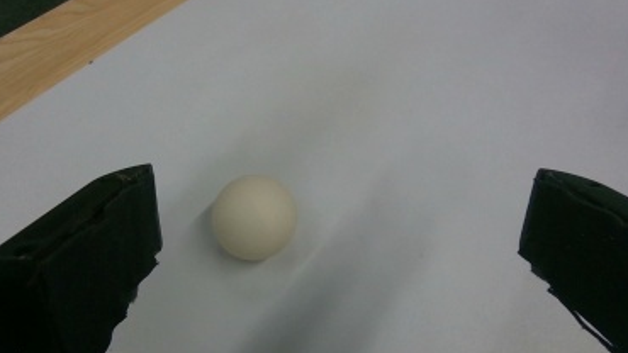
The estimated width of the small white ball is 4 centimeters.
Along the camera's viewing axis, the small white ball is 16 centimeters out.
